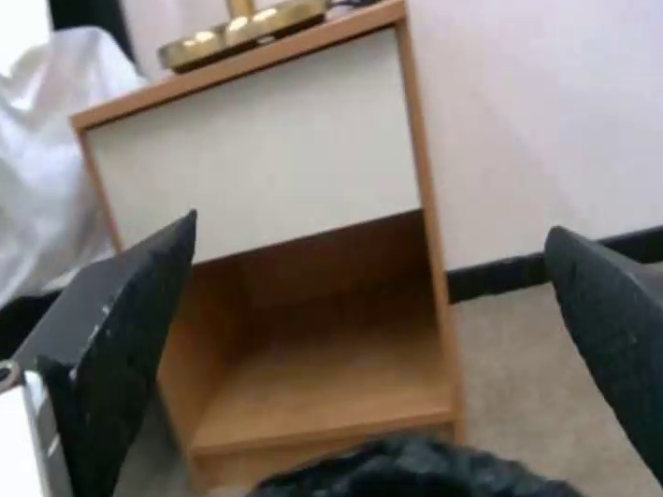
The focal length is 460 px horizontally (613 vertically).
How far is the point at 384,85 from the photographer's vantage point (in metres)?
0.465

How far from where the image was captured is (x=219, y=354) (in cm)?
76.2

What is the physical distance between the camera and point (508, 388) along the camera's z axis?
26.58 inches

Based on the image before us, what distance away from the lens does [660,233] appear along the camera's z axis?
78.0 cm

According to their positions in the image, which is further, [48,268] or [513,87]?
[513,87]

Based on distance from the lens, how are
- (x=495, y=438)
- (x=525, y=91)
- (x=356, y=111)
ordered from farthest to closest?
(x=525, y=91) → (x=495, y=438) → (x=356, y=111)

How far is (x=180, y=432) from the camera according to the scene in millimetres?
645

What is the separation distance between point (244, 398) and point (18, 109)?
41.8 cm

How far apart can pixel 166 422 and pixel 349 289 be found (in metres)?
0.381

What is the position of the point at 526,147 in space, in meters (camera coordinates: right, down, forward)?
(0.334, -0.130, 0.775)

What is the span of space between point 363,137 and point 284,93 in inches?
3.52

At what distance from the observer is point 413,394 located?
0.609m

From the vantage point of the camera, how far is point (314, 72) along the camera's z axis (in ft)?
1.540

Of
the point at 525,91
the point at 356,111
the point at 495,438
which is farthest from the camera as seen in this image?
the point at 525,91

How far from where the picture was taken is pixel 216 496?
0.667 m

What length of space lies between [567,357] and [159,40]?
777 millimetres

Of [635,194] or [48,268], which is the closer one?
[48,268]

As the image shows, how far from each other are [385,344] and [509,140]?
0.338 metres

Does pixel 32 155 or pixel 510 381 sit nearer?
pixel 32 155

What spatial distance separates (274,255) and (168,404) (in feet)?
1.051

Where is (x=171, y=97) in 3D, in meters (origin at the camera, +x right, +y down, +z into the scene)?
(-0.174, -0.124, 0.499)

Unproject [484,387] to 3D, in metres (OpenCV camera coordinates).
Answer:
(0.233, 0.157, 0.692)

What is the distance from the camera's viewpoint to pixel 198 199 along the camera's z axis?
53.3 centimetres
